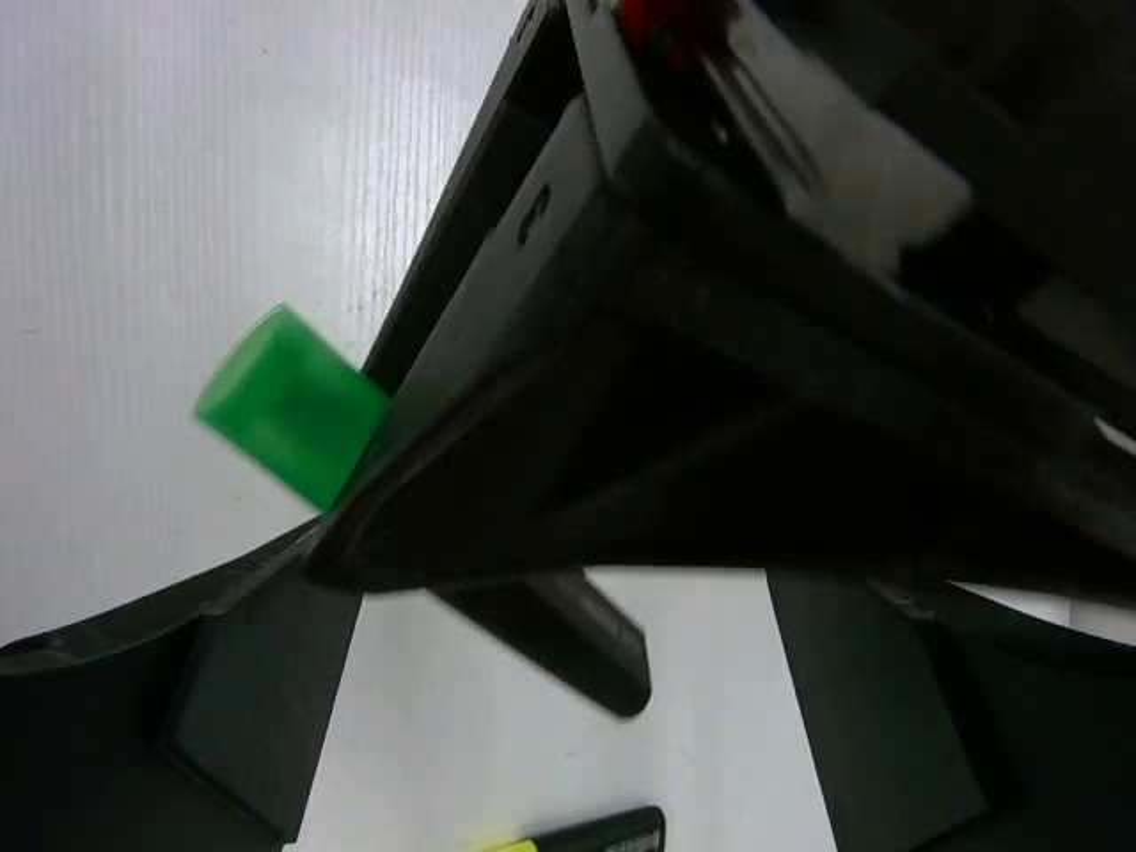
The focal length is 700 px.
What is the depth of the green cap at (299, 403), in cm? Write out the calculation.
Physical size ≈ 1.8 cm
Edges: (257, 460), (337, 354)
Apparent size = sqrt((337 - 257)^2 + (460 - 354)^2) = 133 px
Distance = focal length * physical size / apparent size = 700 * 1.8 / 133 = 9.5 cm
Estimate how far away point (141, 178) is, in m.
0.23
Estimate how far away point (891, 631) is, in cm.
8.8
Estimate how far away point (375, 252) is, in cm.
27.5
